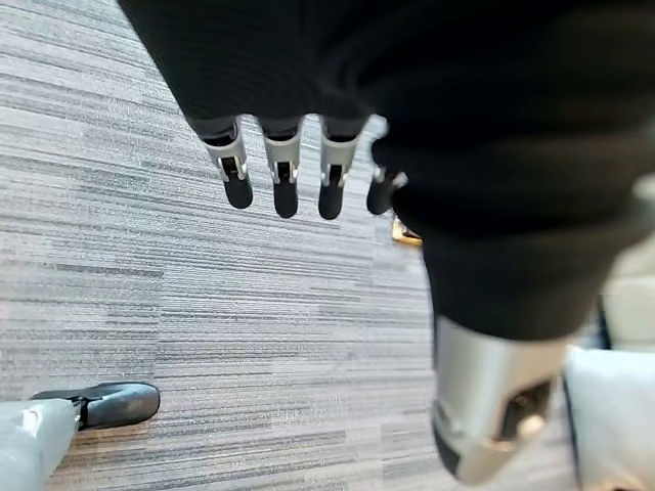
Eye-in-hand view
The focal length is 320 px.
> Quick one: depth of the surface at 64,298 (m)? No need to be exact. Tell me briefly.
The camera is 0.51 m from the surface at 64,298.
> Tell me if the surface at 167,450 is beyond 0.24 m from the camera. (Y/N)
Y
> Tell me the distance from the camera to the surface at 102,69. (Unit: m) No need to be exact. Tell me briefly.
0.59 m from the camera.
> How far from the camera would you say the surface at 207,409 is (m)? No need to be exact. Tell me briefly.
Roughly 0.57 m from the viewpoint.
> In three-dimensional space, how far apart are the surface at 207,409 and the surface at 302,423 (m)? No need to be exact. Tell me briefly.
That's roughly 0.19 m.
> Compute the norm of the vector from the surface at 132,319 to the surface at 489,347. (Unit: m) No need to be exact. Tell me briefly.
About 0.61 m.
